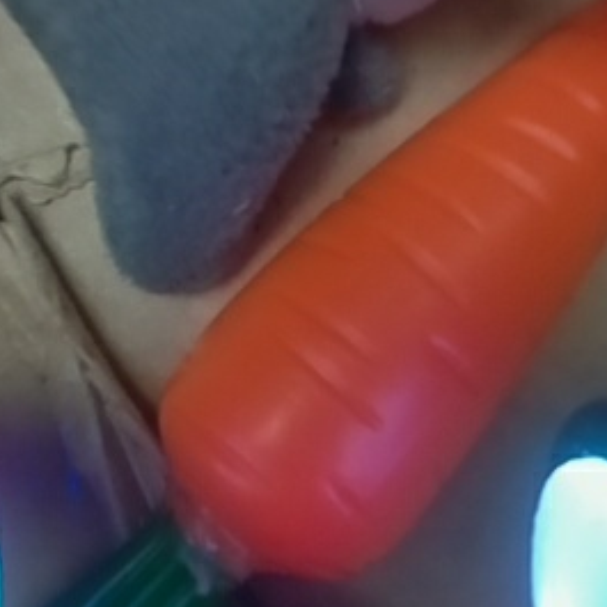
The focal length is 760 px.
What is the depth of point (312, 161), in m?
0.10
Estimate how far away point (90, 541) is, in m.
0.09
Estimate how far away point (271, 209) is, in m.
0.10
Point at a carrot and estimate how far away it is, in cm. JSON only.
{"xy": [356, 369], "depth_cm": 7.1}
